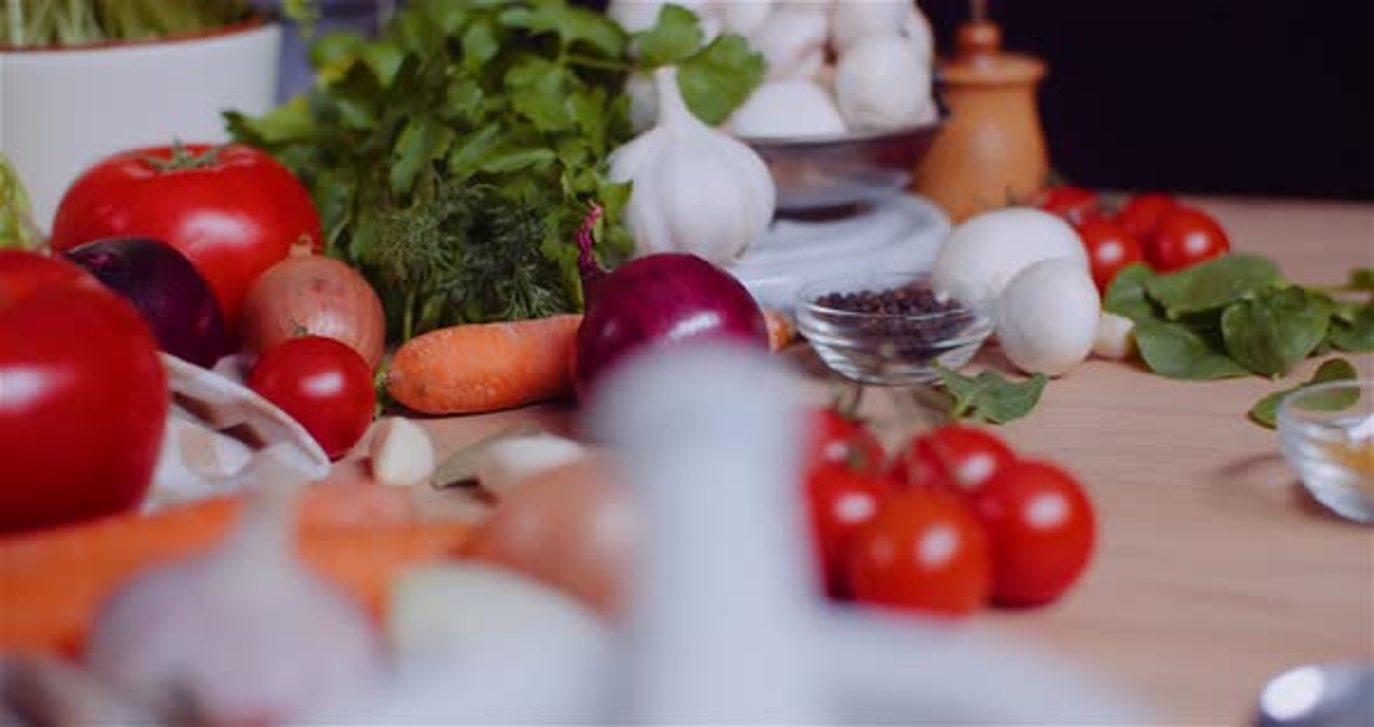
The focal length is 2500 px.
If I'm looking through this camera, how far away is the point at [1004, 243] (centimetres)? 92 centimetres
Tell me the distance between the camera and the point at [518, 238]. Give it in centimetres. 89 centimetres
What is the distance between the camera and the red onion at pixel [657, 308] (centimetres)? 80 centimetres
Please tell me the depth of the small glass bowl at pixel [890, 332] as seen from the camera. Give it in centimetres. 86 centimetres
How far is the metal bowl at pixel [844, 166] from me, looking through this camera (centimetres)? 99 centimetres
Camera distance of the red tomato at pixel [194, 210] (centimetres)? 92 centimetres
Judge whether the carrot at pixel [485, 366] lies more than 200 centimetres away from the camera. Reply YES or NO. NO
